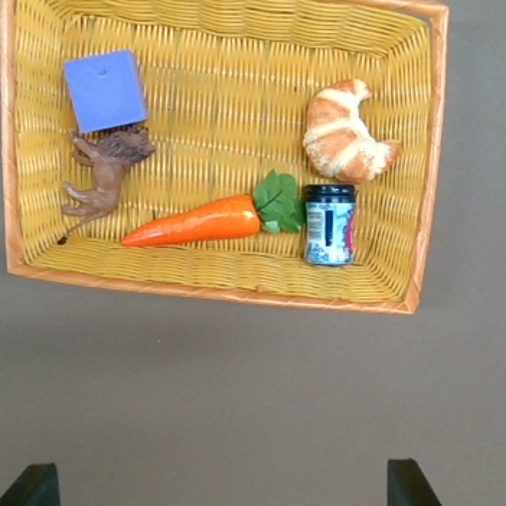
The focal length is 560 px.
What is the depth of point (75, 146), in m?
0.541
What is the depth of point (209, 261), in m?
0.561
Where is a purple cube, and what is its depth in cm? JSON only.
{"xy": [104, 84], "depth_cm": 49.2}
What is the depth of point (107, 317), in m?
0.590
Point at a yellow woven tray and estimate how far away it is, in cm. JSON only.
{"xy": [235, 51], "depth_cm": 54.9}
